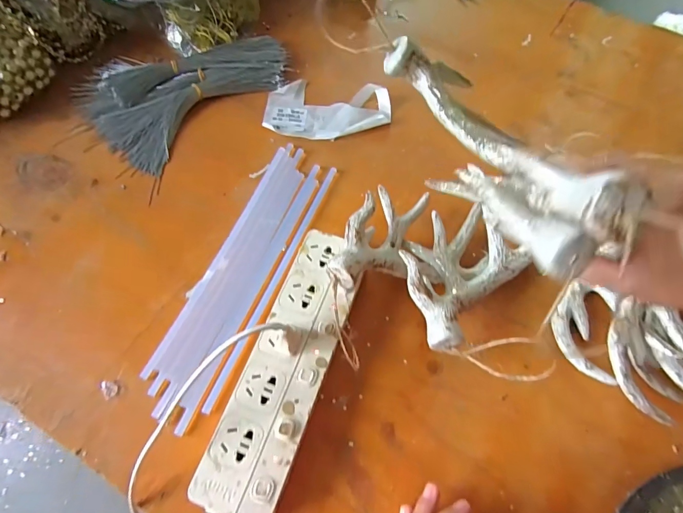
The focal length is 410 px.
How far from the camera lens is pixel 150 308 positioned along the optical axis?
406mm

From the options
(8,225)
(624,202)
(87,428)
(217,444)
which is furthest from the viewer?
(8,225)

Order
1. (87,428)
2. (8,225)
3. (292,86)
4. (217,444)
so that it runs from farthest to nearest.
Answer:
(292,86) > (8,225) > (87,428) > (217,444)

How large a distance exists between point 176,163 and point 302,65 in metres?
0.243

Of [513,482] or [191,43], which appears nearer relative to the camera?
[513,482]

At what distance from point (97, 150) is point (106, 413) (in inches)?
12.48

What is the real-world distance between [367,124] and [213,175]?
0.208m

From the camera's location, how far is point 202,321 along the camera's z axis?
399 mm

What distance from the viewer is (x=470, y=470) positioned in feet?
1.142

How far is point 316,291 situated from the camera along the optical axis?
38.8 cm

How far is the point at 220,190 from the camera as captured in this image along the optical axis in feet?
1.573

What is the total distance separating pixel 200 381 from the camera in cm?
37.3

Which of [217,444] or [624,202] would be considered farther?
[217,444]

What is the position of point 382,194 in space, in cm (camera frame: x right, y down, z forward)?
(4.5, -6.8, 44.1)

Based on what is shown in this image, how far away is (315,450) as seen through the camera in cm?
35.7

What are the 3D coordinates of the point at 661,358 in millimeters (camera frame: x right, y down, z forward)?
(290, 93, 368)

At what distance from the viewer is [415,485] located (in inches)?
13.47

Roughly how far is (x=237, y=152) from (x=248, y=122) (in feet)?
0.162

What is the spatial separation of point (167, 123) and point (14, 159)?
0.182 m

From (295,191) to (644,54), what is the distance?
606mm

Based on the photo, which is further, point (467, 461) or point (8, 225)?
point (8, 225)

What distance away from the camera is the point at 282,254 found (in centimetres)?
44.0

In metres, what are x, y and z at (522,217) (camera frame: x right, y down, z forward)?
(0.107, -0.023, 0.241)
